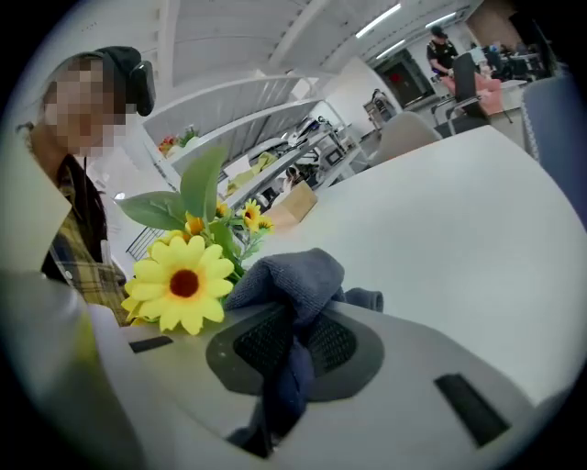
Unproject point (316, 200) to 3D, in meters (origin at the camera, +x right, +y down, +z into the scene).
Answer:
(0.060, -0.095, 0.446)

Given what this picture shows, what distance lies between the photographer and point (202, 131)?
1.056m

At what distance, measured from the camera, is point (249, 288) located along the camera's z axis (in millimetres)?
85

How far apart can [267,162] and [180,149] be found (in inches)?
23.23

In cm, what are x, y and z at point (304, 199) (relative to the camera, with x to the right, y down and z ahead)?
(1.7, -9.2, 42.0)

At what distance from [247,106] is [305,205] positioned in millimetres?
1695

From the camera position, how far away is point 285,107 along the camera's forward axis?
103.3cm

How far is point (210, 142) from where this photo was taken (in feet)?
2.393

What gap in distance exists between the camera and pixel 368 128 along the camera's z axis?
393.3 centimetres

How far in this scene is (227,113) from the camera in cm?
109.8

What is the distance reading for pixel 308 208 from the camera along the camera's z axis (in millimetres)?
425

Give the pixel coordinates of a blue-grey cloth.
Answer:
(293, 285)

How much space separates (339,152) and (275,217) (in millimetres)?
1604

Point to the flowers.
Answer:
[181,285]

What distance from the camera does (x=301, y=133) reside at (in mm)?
1392
